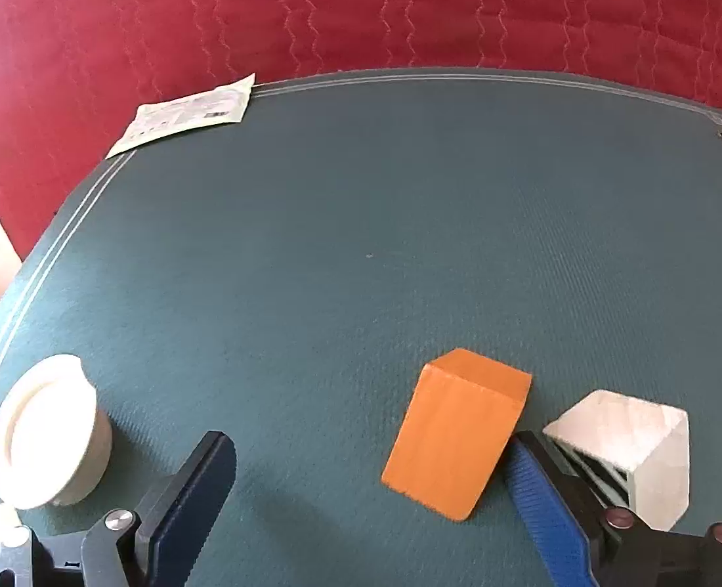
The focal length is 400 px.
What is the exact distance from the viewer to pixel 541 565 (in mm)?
89

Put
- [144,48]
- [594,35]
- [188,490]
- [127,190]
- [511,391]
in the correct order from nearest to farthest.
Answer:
[188,490], [511,391], [127,190], [594,35], [144,48]

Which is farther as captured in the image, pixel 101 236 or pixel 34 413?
pixel 101 236

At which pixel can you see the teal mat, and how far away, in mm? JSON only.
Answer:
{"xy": [371, 259], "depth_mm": 181}

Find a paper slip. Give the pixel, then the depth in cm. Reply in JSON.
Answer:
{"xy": [187, 117], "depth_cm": 33.2}

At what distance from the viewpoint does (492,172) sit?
223 millimetres

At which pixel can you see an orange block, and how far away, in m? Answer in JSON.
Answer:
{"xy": [459, 442], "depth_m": 0.102}

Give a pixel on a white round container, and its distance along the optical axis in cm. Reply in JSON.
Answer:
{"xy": [42, 442], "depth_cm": 10.9}

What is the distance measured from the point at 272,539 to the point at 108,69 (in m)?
0.528

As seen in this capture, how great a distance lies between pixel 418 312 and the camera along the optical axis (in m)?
0.157

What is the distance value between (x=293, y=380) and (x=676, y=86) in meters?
0.540

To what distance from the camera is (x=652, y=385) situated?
0.122m

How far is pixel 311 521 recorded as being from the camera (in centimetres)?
10.7

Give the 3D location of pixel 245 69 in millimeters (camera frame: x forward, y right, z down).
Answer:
(387, -128, -249)

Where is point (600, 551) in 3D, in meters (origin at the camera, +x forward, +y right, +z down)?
(0.056, 0.046, 0.048)

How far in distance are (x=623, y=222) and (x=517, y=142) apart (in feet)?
0.313

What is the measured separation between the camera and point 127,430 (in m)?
0.132

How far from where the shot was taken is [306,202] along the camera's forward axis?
217 millimetres

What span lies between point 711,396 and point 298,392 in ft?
0.538

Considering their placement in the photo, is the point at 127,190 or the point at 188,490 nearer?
the point at 188,490

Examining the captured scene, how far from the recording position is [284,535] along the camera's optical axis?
10.4 centimetres
